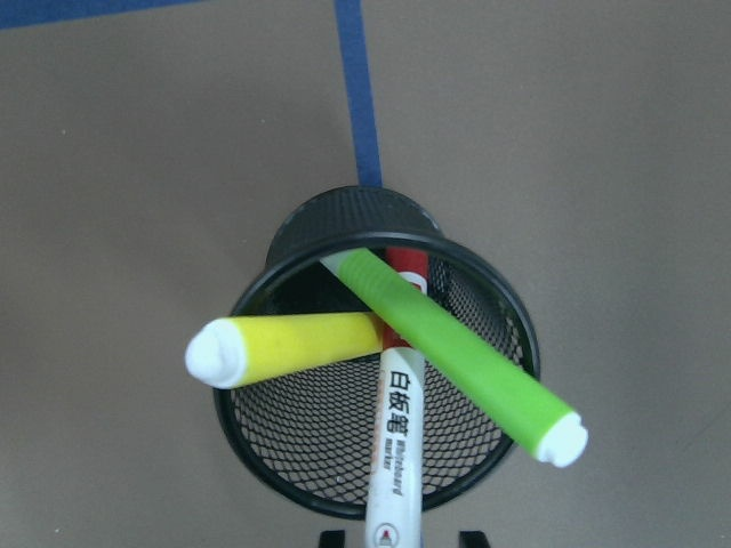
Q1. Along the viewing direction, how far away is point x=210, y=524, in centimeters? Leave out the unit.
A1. 27.4

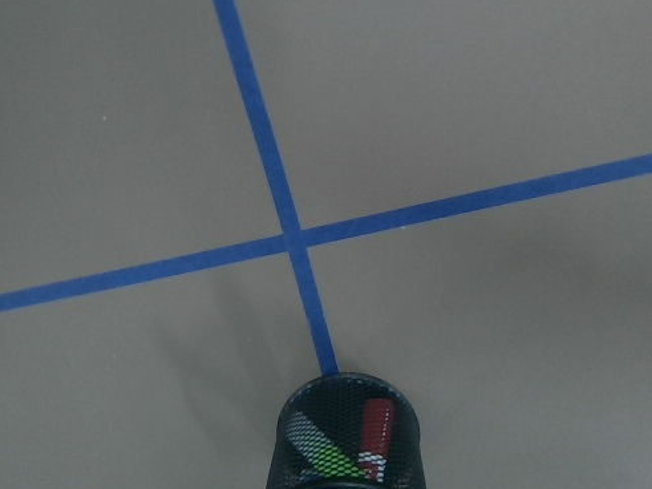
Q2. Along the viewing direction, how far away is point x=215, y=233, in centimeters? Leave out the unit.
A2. 32.7

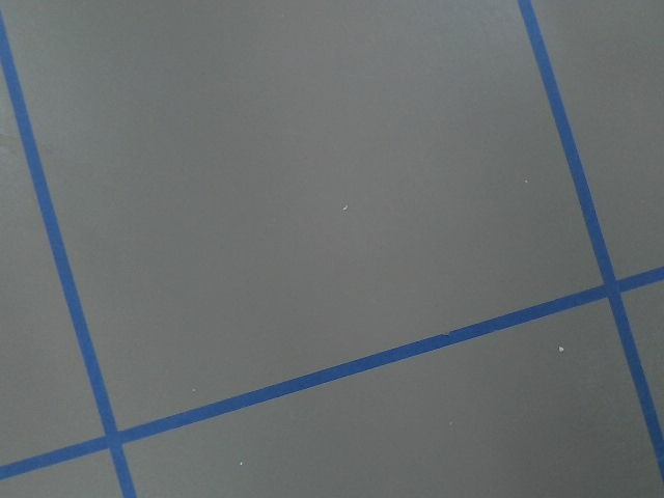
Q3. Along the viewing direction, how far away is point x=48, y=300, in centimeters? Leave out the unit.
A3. 37.4

